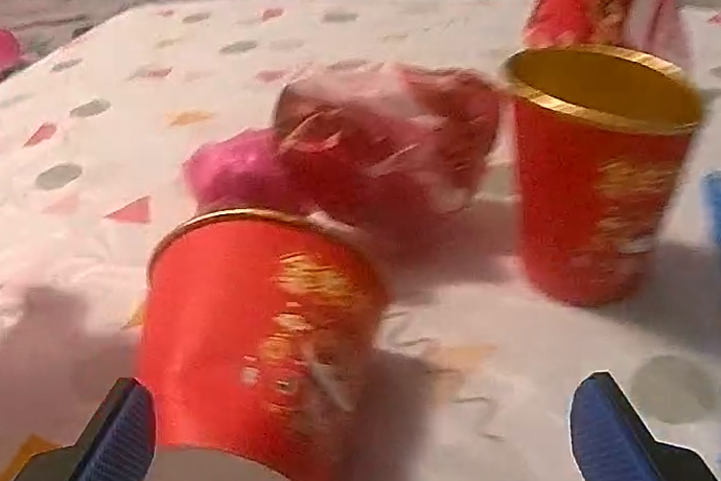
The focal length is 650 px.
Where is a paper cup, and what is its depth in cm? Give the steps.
Position in the image: (261, 317)
Opposite edges: (141, 343), (355, 405)
Span in pixels = sqrt((355 - 141)**2 + (405 - 343)**2) = 223 px
Real span ~ 6.1 cm
Depth = focal length * real span / span in pixels = 650 * 6.1 / 223 = 17.8 cm
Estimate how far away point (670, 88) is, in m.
0.212
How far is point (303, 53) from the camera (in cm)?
49.6
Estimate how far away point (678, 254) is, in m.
0.253
